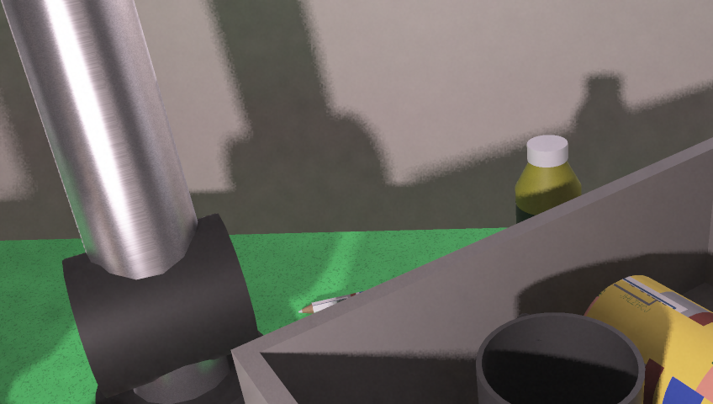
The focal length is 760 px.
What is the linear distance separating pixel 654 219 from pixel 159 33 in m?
0.716

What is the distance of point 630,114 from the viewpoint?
0.962m

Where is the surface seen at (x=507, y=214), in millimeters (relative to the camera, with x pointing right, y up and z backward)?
(210, -17, -1061)

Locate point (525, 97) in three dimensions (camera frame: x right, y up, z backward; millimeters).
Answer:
(215, 134, -974)

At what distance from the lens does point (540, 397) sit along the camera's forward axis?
1.476ft

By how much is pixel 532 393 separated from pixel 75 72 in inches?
12.67

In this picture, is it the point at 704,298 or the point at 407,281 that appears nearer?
the point at 407,281

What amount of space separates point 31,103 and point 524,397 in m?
0.909

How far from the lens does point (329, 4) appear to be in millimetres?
959

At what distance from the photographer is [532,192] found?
1.898 feet

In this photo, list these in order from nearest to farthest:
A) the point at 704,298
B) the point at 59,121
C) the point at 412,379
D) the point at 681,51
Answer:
the point at 59,121 → the point at 412,379 → the point at 704,298 → the point at 681,51

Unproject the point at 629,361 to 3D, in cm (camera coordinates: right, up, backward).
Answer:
(14.1, -8.3, -39.5)

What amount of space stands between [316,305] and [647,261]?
0.847ft

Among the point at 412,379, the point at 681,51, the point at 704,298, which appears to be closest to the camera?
the point at 412,379

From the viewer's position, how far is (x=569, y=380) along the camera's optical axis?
440mm

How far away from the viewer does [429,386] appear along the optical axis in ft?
1.580

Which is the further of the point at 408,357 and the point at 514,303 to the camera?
the point at 514,303

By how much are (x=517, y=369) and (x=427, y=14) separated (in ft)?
1.983

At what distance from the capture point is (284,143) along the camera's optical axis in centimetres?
106.7

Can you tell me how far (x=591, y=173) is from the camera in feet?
3.314

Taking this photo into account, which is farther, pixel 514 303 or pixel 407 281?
pixel 514 303

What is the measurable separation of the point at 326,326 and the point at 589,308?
0.578ft

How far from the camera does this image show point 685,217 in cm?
55.2
